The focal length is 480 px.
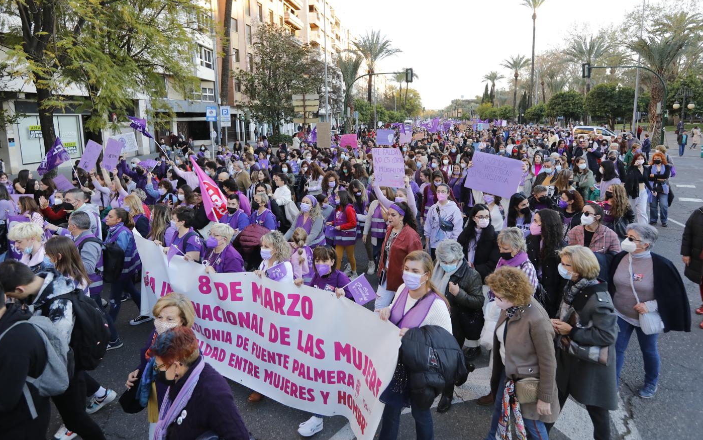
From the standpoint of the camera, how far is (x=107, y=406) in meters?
4.31

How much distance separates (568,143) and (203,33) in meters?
18.0

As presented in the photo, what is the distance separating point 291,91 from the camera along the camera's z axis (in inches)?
1244

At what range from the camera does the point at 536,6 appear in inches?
2113

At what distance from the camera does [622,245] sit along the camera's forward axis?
13.8ft

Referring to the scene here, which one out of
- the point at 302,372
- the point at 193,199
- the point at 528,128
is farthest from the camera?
the point at 528,128

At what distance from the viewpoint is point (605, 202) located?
672 centimetres

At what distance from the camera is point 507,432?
3.27 metres

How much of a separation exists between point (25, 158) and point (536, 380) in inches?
1057

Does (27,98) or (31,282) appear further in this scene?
(27,98)

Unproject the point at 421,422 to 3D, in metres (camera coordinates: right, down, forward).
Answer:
(0.47, 1.35, 3.22)

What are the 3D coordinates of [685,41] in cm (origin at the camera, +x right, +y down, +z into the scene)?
(2183, -1165, 3168)

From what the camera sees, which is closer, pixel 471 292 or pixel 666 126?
pixel 471 292

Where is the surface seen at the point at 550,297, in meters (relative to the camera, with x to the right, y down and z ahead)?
(1.85, 0.72, 4.50)

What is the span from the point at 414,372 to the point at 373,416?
550 millimetres

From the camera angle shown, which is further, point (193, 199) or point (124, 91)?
point (124, 91)

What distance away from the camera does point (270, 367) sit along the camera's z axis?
14.0 feet

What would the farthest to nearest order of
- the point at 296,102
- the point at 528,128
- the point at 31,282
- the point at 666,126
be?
1. the point at 666,126
2. the point at 528,128
3. the point at 296,102
4. the point at 31,282

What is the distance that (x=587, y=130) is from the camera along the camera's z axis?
34863 mm

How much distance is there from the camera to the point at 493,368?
142 inches

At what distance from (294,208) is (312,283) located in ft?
12.2

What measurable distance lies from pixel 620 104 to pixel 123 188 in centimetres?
4804

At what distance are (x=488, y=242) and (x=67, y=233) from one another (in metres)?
5.10
